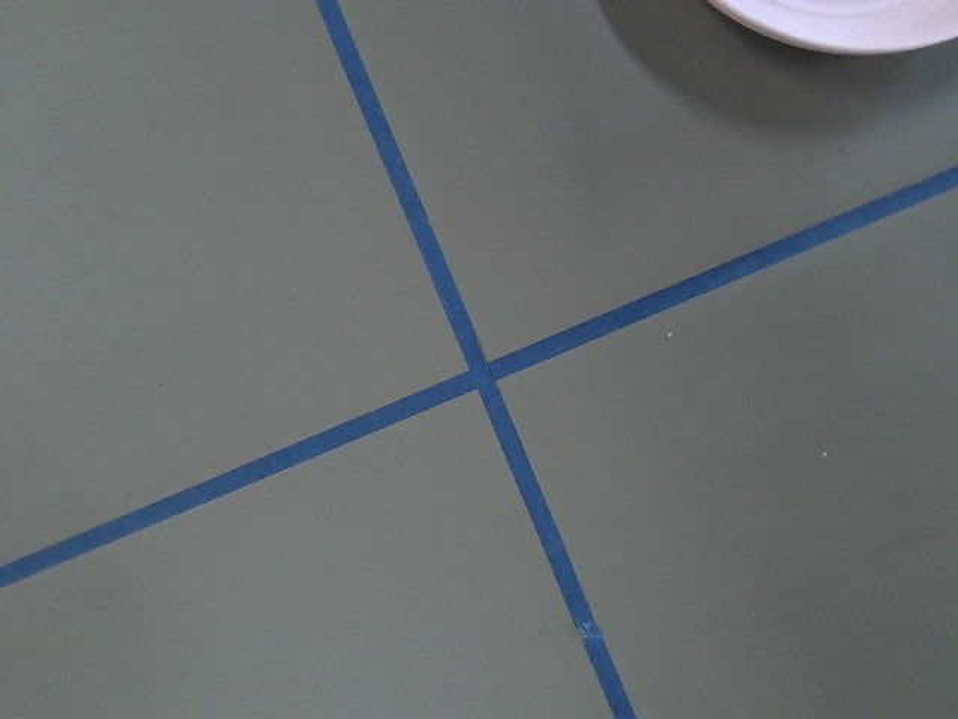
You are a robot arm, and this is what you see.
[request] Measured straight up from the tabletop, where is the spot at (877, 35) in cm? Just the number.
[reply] 1.8
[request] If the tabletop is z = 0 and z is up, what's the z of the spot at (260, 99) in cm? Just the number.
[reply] 0.0
